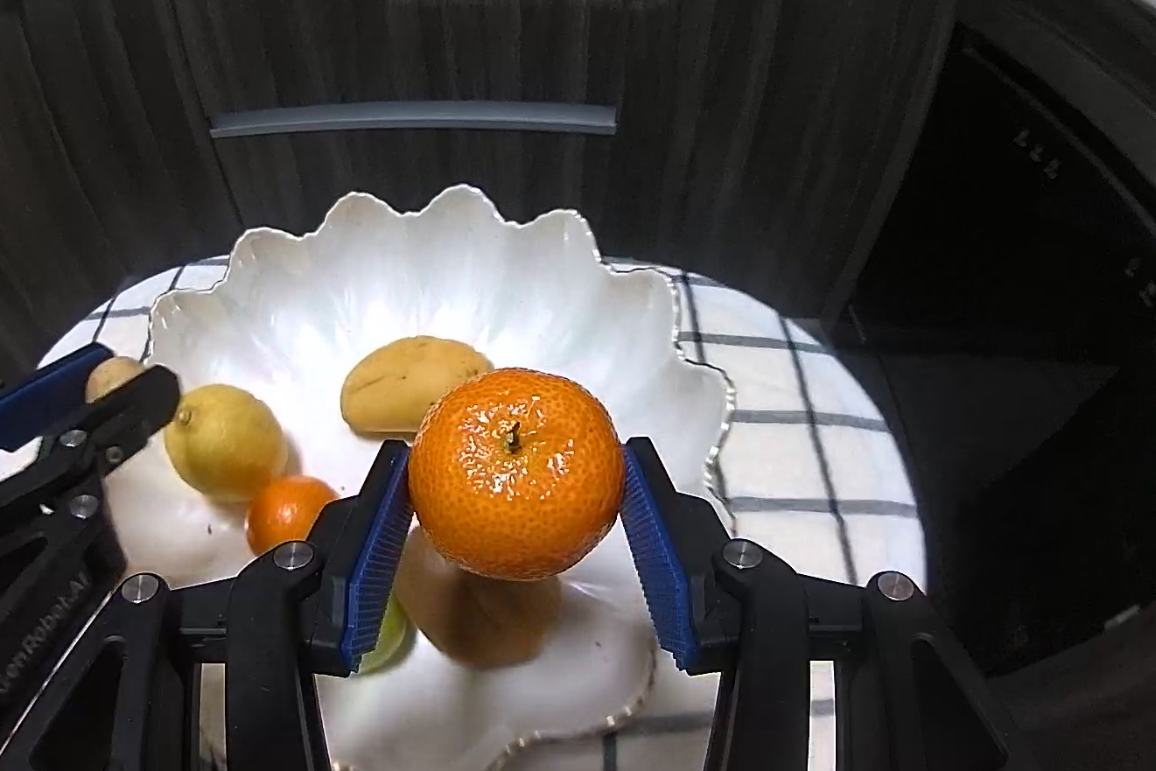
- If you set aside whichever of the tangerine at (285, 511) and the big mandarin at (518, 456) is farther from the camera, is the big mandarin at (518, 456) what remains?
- yes
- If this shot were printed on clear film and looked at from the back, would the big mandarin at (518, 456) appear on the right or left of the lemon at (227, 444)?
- left
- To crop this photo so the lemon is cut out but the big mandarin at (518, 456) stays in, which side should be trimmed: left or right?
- left
